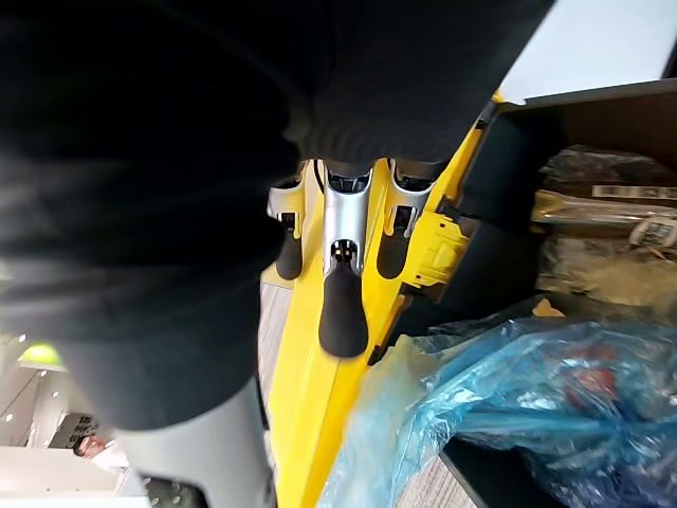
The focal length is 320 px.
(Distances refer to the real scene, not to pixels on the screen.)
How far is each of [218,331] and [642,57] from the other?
77.6 centimetres

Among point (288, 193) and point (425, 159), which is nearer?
point (425, 159)

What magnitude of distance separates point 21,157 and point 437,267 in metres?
0.306

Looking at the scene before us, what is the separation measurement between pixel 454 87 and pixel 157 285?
6.6 centimetres

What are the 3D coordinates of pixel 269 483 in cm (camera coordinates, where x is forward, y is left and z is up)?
(8.1, 1.5, -5.5)

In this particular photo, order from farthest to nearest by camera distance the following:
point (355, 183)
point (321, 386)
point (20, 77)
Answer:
1. point (321, 386)
2. point (355, 183)
3. point (20, 77)

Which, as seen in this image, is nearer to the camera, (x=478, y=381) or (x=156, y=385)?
(x=156, y=385)

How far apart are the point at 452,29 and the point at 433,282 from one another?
0.909 feet

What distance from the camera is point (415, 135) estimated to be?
71mm

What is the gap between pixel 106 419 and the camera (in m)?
0.065

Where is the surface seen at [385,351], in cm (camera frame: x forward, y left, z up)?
(31.4, -5.5, -8.4)

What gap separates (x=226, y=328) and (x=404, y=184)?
0.089 meters

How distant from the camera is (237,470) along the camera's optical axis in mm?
72

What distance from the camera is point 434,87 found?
6.1 cm

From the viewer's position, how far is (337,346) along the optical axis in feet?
0.459

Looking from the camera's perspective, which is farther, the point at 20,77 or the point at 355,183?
the point at 355,183

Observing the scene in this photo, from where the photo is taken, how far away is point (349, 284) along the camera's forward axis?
143mm

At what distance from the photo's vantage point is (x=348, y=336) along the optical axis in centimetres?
14.1

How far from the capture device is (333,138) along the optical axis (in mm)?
67

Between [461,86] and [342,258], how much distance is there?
87 millimetres

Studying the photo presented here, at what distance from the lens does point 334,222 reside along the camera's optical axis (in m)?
0.131

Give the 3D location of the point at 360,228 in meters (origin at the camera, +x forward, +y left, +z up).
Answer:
(0.136, -0.013, 0.017)

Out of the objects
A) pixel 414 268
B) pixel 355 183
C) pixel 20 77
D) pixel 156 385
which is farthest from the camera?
pixel 414 268
